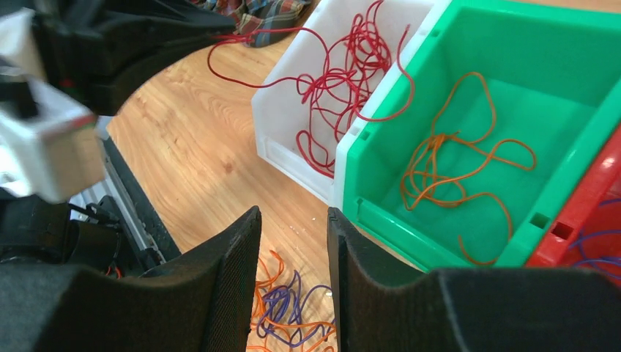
| the white bin seen at column 279, row 110 approach depth from the gripper tips | 169 mm |
| the white bin seen at column 279, row 110 lateral offset from jaws | left 23 mm |
